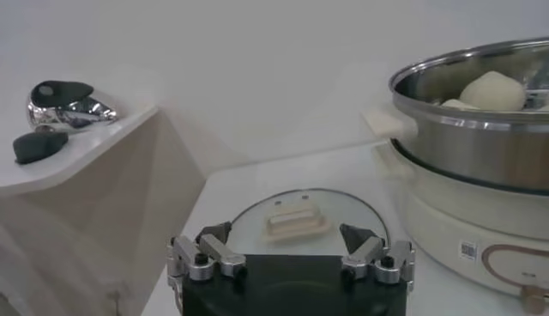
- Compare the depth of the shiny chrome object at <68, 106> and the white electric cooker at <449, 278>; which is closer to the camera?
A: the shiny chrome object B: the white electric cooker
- B
